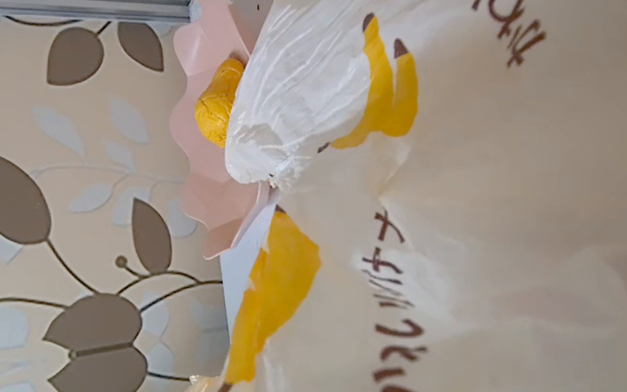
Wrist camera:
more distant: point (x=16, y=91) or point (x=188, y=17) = Point (x=188, y=17).
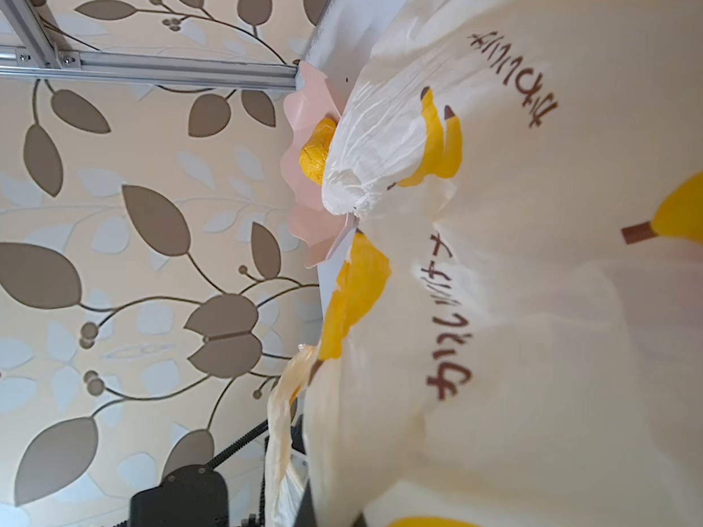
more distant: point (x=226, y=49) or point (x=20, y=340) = Point (x=226, y=49).
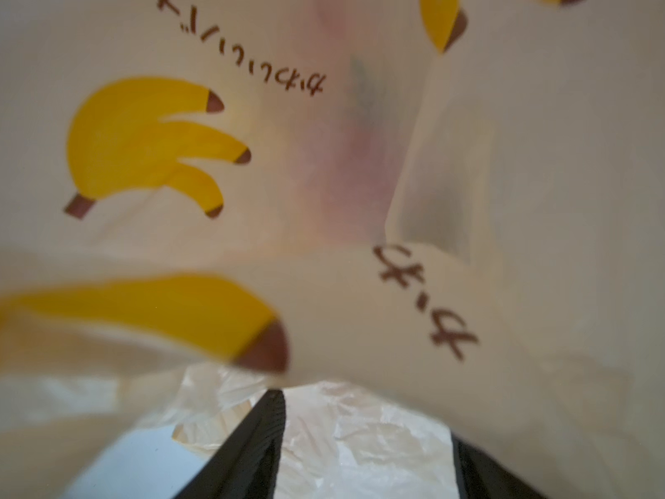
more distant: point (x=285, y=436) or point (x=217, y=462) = Point (x=285, y=436).
